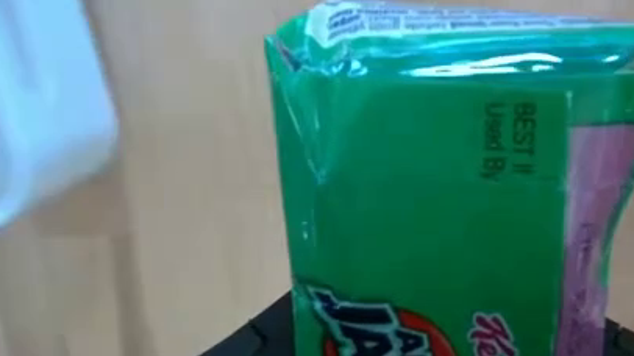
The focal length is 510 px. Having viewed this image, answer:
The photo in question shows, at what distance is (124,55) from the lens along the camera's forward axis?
0.247 metres

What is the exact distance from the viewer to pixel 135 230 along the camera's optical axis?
0.262 metres

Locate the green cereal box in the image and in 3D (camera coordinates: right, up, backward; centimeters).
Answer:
(466, 224), at (1.5, -0.5, -4.8)

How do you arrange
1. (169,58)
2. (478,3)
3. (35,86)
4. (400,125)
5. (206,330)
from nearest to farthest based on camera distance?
(400,125) → (35,86) → (478,3) → (169,58) → (206,330)

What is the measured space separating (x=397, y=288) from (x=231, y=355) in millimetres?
27

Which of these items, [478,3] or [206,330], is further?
[206,330]

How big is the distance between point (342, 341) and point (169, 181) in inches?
8.48

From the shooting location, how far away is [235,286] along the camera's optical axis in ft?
0.860

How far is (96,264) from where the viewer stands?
268mm

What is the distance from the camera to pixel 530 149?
46 millimetres

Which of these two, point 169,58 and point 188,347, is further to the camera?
point 188,347

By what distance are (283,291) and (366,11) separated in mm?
219

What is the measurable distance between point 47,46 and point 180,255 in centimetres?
11.1

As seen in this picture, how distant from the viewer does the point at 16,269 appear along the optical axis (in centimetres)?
27.3

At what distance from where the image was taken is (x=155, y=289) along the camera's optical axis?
0.267m

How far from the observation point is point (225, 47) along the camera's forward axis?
24.1 centimetres

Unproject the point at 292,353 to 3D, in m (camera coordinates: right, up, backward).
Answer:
(-0.003, -0.023, -0.065)

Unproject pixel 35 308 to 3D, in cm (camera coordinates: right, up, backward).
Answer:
(-14.6, -6.9, -27.6)
